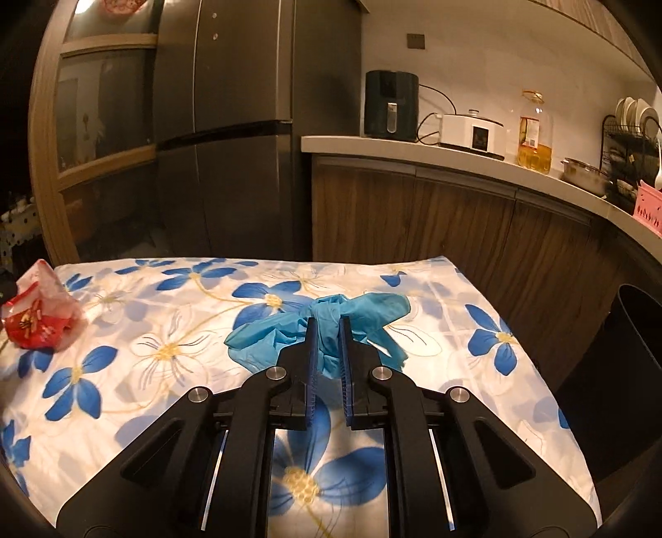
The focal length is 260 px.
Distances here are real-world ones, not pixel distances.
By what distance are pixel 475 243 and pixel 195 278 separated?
68.2cm

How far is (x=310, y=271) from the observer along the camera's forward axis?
32.7cm

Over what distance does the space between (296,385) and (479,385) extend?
0.181 meters

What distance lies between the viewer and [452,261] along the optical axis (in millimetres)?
680

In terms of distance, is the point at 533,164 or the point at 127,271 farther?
the point at 533,164

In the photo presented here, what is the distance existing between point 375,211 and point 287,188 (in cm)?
26.6

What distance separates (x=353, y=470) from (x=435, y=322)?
0.572 feet

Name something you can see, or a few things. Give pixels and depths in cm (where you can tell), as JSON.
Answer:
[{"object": "cloth", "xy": [166, 373], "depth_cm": 15.5}, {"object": "crumpled blue glove", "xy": [372, 311], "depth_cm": 12.3}, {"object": "black bin", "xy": [629, 373]}, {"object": "wooden counter", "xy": [455, 153], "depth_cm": 52.9}]

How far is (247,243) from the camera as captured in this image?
818 mm

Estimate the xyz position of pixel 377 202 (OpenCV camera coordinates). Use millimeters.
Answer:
(144, -178, 709)

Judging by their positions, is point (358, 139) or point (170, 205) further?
point (170, 205)

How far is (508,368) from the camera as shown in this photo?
0.588 ft

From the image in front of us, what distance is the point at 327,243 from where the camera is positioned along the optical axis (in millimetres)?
846

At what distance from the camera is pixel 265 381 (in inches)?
2.67

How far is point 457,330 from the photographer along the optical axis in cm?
23.0

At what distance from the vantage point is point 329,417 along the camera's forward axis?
141mm

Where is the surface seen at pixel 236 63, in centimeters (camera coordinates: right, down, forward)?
(-26.7, -58.2, 52.6)

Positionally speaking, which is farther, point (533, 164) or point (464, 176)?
point (533, 164)
